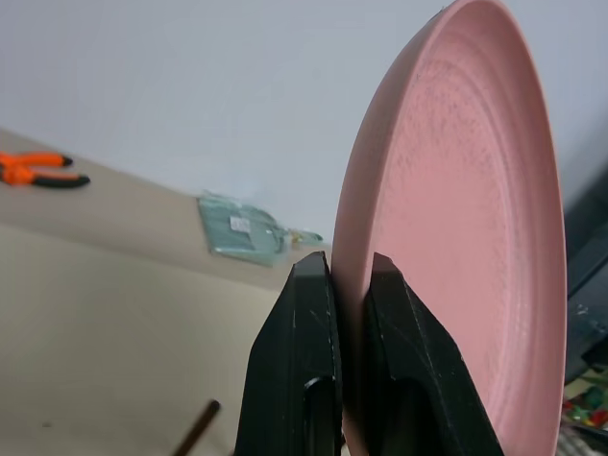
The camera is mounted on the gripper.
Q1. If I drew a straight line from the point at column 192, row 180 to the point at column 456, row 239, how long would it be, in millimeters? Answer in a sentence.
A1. The segment joining the point at column 192, row 180 and the point at column 456, row 239 has a length of 486 millimeters.

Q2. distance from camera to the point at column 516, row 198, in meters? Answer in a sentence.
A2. From where the picture was taken, the point at column 516, row 198 is about 0.21 meters away.

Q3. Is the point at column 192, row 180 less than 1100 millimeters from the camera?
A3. Yes.

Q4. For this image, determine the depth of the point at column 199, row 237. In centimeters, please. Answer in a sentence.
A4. Seen from the camera, the point at column 199, row 237 lies at a depth of 51 centimeters.

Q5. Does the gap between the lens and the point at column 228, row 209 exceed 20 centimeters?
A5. Yes.

